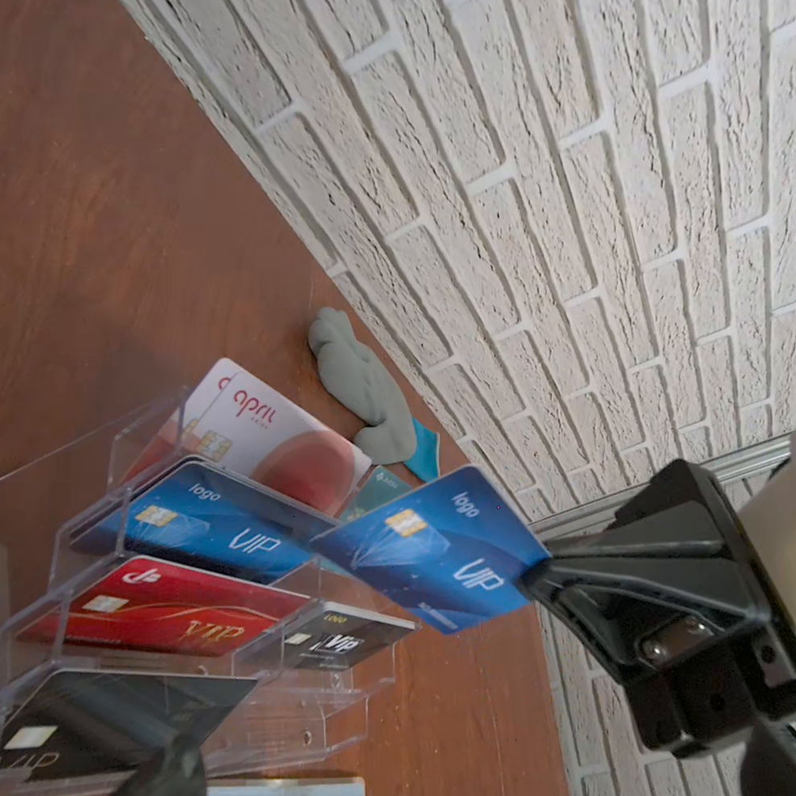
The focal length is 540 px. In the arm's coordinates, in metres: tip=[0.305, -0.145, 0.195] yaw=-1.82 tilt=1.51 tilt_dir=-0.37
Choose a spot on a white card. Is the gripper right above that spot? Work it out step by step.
White card: pixel (261, 427)
Going straight down, the gripper lands: left of the image
Offset right in the image ≈ -0.020 m (as if seen from straight overhead; perspective puts the point's pixel right of the landing spot)
Offset up in the image ≈ 0.127 m
Image right, in the arm's axes = (cos(yaw), sin(yaw)) = (cos(-1.82), sin(-1.82)) = (-0.247, -0.969)
Image up, in the arm's axes = (-sin(yaw), cos(yaw)) = (0.969, -0.247)
Move = offset right × image right + offset up × image up = -0.020 × (-0.247, -0.969) + 0.127 × (0.969, -0.247) = (0.128, -0.012) m
New position = tip + move = (0.305, -0.145) + (0.128, -0.012) = (0.433, -0.157) m
Length of the move = √(0.128² + (-0.012)²) = 0.129 m
Lined up (within 0.02 m)? 0.129 ≥ 0.02, so no
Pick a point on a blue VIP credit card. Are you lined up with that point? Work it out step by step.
Blue VIP credit card: pixel (428, 560)
Going straight down, the gripper lands: left of the image
Offset right in the image ≈ 0.021 m
Offset up in the image ≈ 0.075 m
Image right, in the arm's axes = (cos(yaw), sin(yaw)) = (cos(-1.82), sin(-1.82)) = (-0.247, -0.969)
Image up, in the arm's axes = (-sin(yaw), cos(yaw)) = (0.969, -0.247)
Move = offset right × image right + offset up × image up = 0.021 × (-0.247, -0.969) + 0.075 × (0.969, -0.247) = (0.067, -0.039) m
New position = tip + move = (0.305, -0.145) + (0.067, -0.039) = (0.372, -0.184) m
Length of the move = √(0.067² + (-0.039)²) = 0.078 m
Lined up (within 0.02 m)? 0.078 ≥ 0.02, so no
